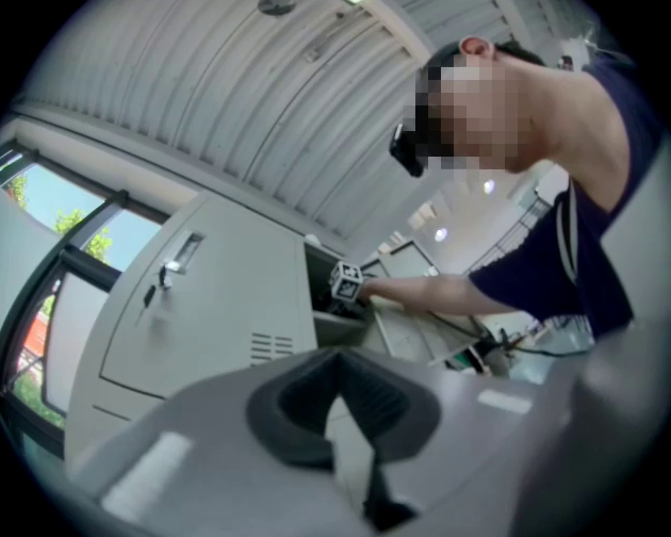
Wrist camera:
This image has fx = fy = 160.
If I'm looking through this camera, how far away is pixel (391, 125)?
=> 108.6 cm
How far is pixel (263, 162) from me, looking through this camera?
=> 113.1 cm
What is the depth value of pixel (308, 236)?
=> 62.0 cm
